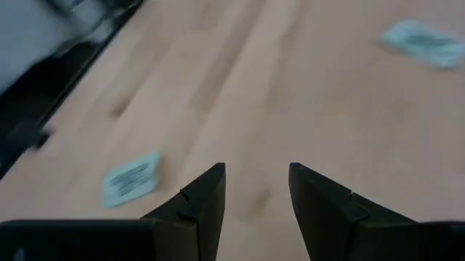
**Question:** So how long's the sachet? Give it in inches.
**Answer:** 2.0in.

